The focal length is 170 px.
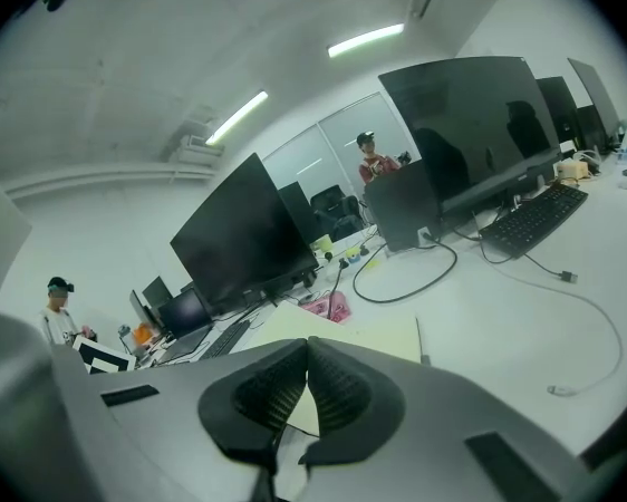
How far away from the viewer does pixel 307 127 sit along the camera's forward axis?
110.99 inches

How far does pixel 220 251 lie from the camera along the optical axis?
1.919 feet

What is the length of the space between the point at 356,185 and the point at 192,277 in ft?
9.70

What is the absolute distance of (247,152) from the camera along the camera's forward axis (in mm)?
3176

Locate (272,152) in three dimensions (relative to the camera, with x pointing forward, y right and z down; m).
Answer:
(3.072, -0.799, -1.993)

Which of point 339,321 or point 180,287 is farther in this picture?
point 180,287

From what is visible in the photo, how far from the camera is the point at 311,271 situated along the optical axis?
726mm

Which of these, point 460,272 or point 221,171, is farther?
point 221,171

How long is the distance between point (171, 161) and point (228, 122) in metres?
1.51

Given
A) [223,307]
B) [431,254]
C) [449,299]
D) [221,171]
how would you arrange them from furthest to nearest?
[221,171] > [223,307] > [431,254] > [449,299]

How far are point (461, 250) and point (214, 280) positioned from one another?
2.897ft

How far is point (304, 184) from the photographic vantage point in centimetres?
314.5

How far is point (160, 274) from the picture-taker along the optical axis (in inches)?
78.66

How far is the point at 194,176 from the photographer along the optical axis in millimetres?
2968

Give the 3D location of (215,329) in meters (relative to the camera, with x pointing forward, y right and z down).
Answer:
(0.699, -0.469, 0.382)

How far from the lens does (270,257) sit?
1.734ft

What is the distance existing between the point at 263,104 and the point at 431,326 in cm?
424.6

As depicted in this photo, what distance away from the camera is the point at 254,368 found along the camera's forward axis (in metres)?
0.06

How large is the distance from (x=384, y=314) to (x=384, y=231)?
0.30 meters

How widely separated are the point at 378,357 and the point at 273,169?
3.64 meters

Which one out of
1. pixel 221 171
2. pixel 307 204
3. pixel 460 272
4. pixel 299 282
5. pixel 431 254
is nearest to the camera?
pixel 460 272

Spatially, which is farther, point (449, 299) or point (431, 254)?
point (431, 254)

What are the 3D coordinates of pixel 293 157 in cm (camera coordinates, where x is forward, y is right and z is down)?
(303.7, -36.4, -181.2)
